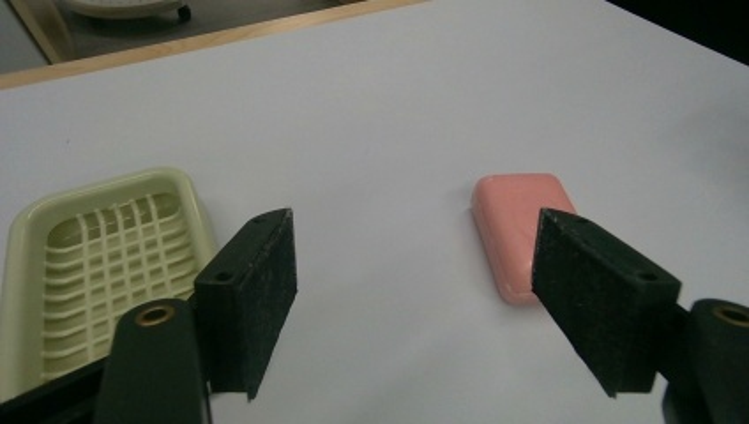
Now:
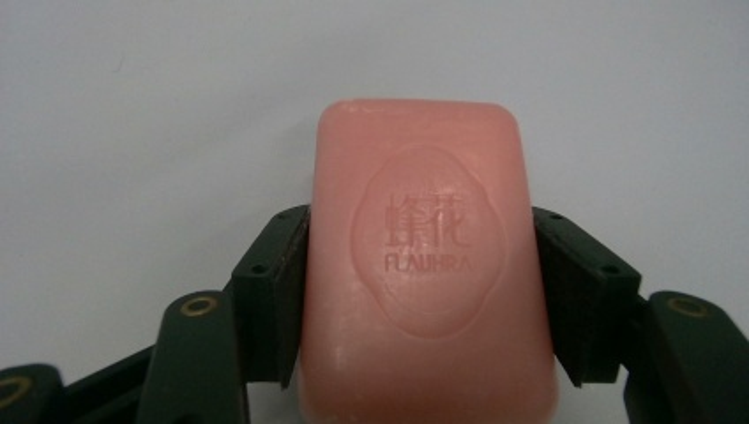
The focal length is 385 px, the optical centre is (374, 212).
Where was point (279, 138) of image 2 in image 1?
[447, 188]
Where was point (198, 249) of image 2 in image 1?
[418, 229]
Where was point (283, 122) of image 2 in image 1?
[447, 181]
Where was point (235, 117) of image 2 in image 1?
[424, 177]
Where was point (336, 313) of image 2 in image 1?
[496, 246]
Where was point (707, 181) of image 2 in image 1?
[654, 221]
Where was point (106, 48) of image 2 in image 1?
[357, 144]
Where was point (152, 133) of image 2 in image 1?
[386, 181]
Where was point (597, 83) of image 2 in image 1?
[596, 176]
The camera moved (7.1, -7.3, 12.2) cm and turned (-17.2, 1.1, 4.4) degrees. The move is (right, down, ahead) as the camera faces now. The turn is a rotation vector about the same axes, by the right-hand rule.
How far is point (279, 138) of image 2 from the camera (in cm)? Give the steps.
In image 1: (447, 188)
Lens distortion: small
With the camera's turn undone = (447, 188) rotated by (17.2, -1.1, -4.4) degrees = (437, 61)
Disparity in x = 437 - 279 = 158 px
Pixels from centre = 437 - 374 = 63 px
Depth = (focal length * move right - pixels from centre * move ahead) / disparity = (385 * 7.1 - 63 * 12.2) / 158 = (2733.5 - 768.6) / 158 = 1964.9 / 158 = 12.4 cm
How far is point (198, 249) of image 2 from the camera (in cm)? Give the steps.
In image 1: (418, 229)
Lens distortion: small
With the camera's turn undone = (418, 229) rotated by (17.2, -1.1, -4.4) degrees = (408, 108)
Disparity in x = 408 - 198 = 210 px
Pixels from centre = 408 - 374 = 34 px
Depth = (focal length * move right - pixels from centre * move ahead) / disparity = (385 * 7.1 - 34 * 12.2) / 210 = (2733.5 - 414.8) / 210 = 2318.7 / 210 = 11.0 cm
